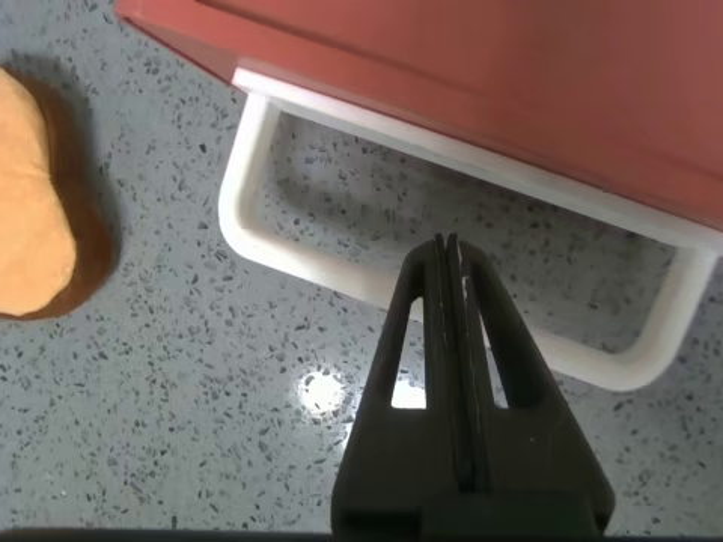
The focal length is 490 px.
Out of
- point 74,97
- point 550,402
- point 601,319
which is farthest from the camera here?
point 74,97

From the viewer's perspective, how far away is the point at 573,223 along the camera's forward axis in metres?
0.18

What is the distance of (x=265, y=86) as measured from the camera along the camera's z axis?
0.455ft

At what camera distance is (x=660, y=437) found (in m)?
0.18

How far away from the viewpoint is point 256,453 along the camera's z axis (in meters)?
0.21

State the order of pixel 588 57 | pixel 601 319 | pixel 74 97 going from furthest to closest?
pixel 74 97 → pixel 601 319 → pixel 588 57

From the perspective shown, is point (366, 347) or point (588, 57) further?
point (366, 347)

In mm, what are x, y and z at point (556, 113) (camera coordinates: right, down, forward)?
(44, -36, 107)

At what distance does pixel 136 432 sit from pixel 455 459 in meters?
0.19

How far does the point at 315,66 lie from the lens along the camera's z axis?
115mm

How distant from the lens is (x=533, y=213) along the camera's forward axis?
7.24 inches

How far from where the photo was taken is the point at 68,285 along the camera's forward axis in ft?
0.64

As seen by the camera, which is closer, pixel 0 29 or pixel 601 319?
pixel 601 319

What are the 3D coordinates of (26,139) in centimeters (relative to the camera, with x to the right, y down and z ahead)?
(-12.3, -4.8, 19.1)

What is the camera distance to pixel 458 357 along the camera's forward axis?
8.7 centimetres

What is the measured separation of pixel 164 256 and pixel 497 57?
15.8 centimetres

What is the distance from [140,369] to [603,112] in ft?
0.66

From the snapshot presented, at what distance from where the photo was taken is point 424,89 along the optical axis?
0.365ft

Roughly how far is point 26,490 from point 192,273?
13.0 centimetres

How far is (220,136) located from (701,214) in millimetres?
171

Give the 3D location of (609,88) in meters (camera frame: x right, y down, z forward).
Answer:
(0.055, -0.041, 0.105)

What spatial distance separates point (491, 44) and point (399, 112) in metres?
0.03

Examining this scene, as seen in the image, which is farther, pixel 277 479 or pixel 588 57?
pixel 277 479
